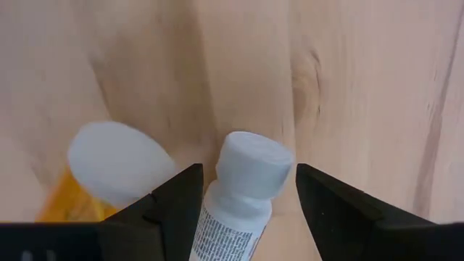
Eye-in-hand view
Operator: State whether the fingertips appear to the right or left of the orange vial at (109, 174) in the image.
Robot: right
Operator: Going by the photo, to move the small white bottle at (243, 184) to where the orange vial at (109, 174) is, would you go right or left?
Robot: left
